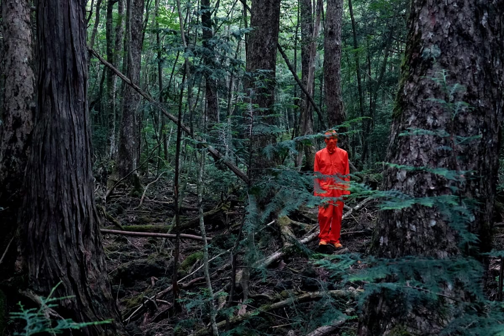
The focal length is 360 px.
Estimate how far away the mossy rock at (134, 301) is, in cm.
553.7
